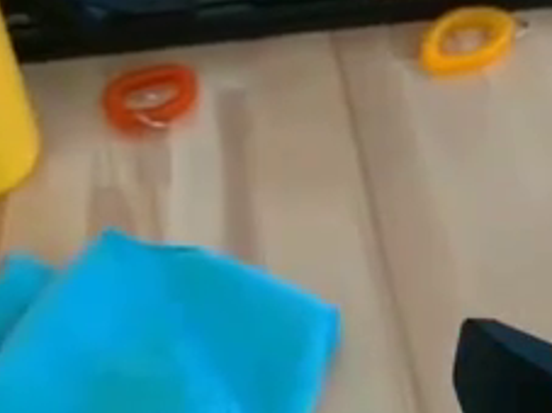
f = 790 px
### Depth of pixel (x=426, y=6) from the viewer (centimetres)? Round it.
About 49 centimetres.

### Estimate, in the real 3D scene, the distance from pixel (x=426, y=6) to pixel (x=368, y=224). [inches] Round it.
Estimated: 7 inches.

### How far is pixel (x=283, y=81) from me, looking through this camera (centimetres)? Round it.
46 centimetres or so.

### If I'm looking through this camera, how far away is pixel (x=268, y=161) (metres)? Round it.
Maybe 0.42 metres.

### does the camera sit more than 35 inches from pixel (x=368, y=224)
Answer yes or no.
no

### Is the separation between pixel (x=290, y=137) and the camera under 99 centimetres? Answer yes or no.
yes

